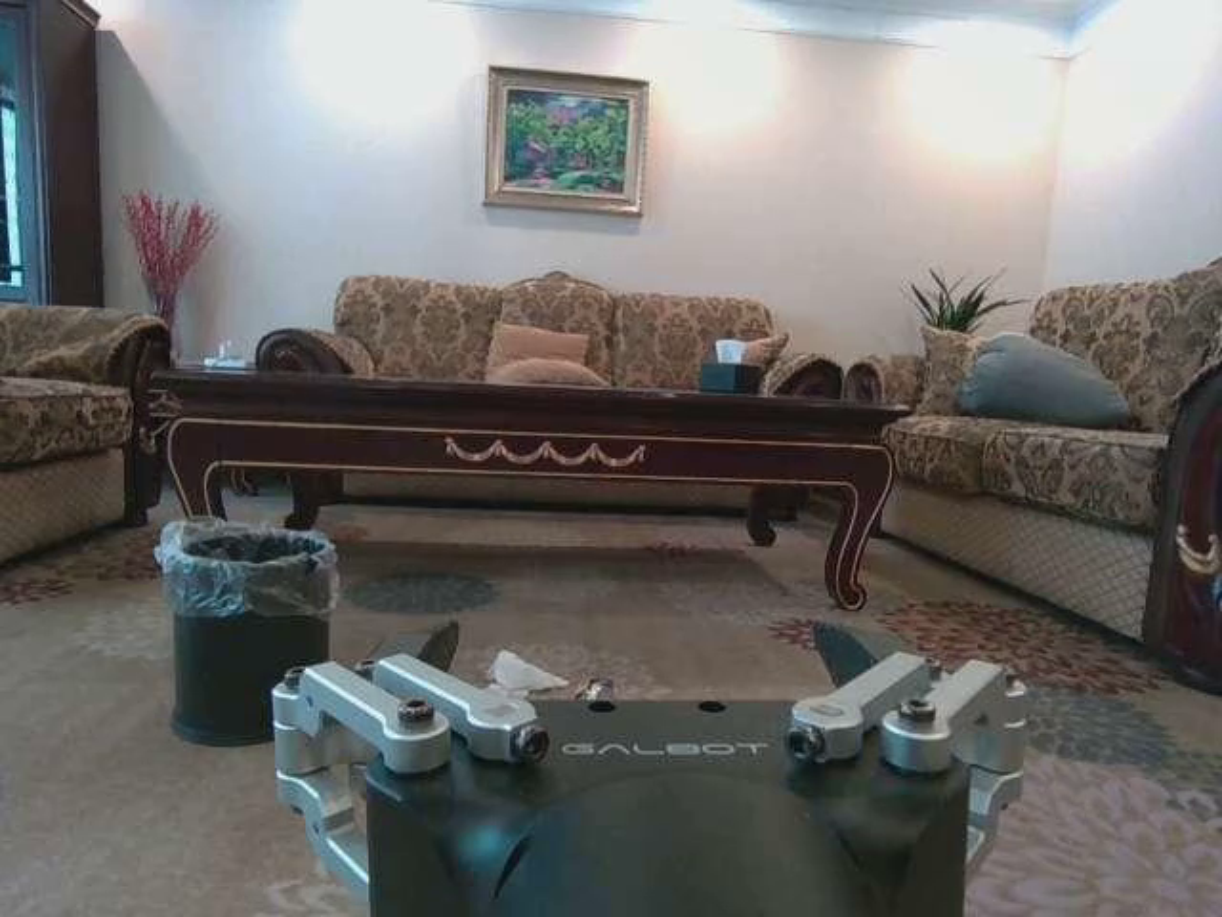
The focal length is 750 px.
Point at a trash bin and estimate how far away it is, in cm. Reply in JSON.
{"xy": [252, 591], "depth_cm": 102.0}
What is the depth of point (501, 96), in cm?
363.9
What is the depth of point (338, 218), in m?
3.644
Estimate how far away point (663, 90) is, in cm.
371.9
